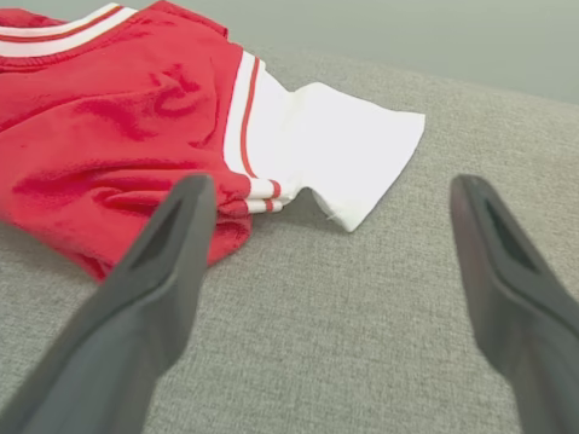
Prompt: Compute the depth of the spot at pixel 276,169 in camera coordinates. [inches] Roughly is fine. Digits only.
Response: 12

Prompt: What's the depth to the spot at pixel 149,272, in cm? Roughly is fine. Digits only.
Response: 8

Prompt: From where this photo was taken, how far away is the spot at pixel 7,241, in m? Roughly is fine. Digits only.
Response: 0.26

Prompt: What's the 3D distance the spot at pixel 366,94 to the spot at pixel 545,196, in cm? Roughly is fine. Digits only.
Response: 14

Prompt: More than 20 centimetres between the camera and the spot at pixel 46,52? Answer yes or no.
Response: Yes

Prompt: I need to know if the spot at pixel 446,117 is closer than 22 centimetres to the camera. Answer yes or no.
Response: No

